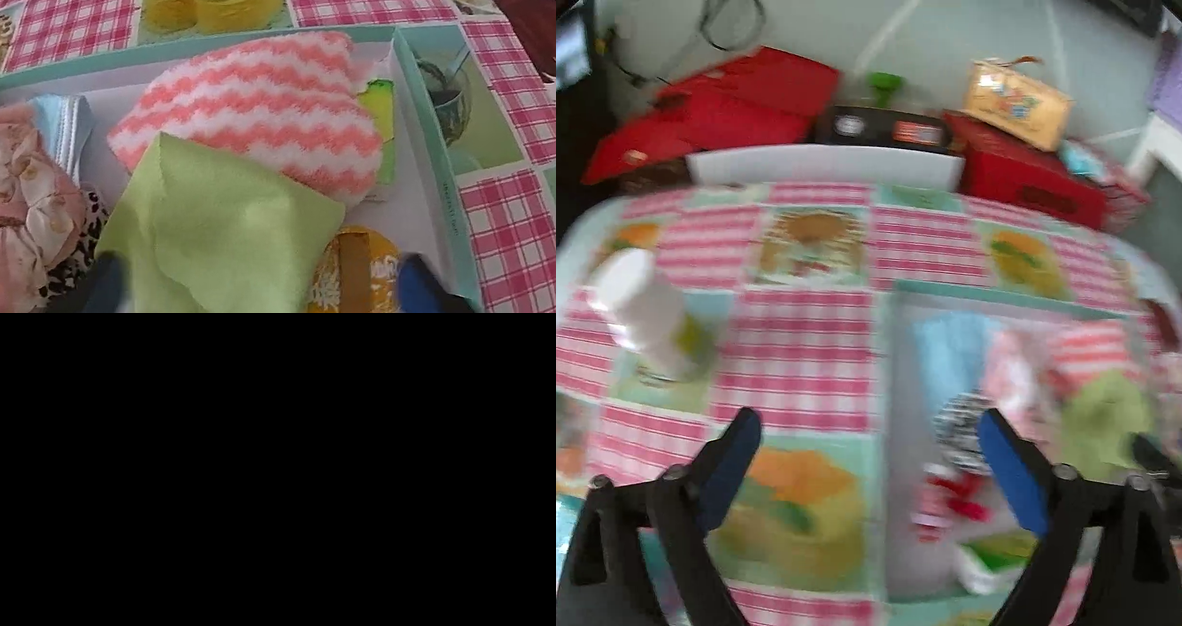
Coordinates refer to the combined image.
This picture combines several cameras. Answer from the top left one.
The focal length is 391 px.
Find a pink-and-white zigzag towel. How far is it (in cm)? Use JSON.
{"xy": [257, 107], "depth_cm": 15.7}
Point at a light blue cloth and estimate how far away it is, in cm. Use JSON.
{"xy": [69, 123], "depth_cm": 20.7}
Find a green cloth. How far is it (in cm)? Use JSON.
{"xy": [225, 241], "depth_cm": 14.2}
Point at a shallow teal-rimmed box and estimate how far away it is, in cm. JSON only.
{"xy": [431, 139], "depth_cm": 18.1}
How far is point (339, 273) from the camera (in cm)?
15.7
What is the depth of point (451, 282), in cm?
15.7
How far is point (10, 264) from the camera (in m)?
0.131
